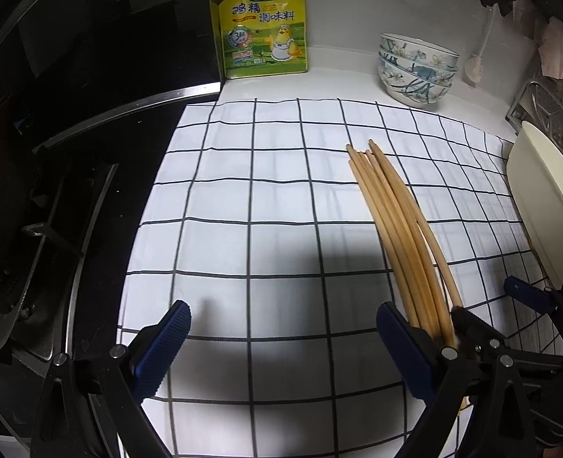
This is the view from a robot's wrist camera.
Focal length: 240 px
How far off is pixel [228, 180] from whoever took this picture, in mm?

Estimated at 180 mm.

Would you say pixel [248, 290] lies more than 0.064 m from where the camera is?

Yep.

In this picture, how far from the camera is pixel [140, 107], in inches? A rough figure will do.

11 in or so.

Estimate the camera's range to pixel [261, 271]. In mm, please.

It's roughly 146 mm from the lens.

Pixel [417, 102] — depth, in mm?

It's roughly 255 mm from the lens.

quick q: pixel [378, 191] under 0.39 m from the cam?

Yep.

